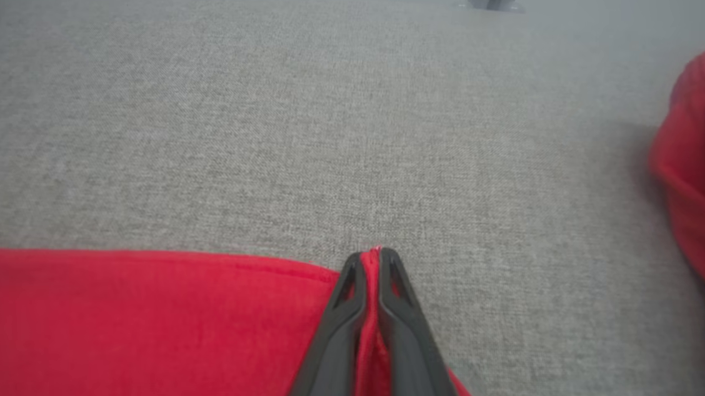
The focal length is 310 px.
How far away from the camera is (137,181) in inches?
4.68

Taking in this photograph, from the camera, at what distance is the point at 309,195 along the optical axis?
11.4cm

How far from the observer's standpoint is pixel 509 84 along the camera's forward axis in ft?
0.493

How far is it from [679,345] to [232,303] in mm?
138

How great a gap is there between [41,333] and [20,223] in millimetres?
51

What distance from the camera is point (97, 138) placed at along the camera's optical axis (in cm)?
13.2

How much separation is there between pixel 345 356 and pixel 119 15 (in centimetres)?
22.8

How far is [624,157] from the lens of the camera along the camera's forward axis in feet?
0.406

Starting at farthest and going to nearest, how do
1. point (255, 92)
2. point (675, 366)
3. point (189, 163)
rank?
point (255, 92), point (189, 163), point (675, 366)

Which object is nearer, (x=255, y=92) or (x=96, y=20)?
(x=255, y=92)

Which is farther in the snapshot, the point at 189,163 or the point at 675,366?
the point at 189,163

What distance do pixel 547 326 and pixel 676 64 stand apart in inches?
7.41

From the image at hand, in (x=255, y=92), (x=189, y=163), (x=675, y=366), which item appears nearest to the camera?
(x=675, y=366)

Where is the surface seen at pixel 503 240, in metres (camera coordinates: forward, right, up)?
(0.103, 0.052, -0.015)

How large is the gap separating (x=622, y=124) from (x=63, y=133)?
0.244 m

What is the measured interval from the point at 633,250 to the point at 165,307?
15.4cm

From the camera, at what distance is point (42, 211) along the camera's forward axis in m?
0.113

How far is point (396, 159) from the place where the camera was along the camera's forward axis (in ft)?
0.404

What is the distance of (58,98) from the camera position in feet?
0.484

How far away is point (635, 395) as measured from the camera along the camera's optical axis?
0.076 m

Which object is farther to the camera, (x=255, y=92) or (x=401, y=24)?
(x=401, y=24)

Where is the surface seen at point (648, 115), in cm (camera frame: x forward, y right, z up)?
(13.8, 13.9, 4.0)

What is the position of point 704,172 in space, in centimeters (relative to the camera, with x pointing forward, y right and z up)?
(9.3, 11.6, 0.9)
